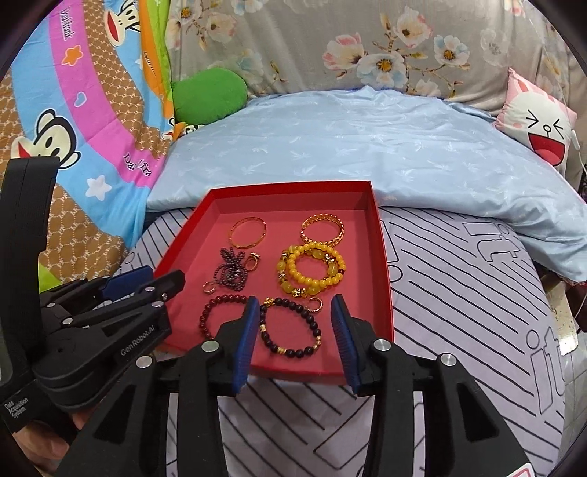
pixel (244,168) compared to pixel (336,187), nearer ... Pixel (336,187)
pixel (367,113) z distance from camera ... 57.2 centimetres
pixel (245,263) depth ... 27.1 centimetres
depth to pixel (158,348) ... 19.1 centimetres
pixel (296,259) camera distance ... 26.4 centimetres
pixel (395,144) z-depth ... 39.4 centimetres
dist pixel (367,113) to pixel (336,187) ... 45.4 centimetres
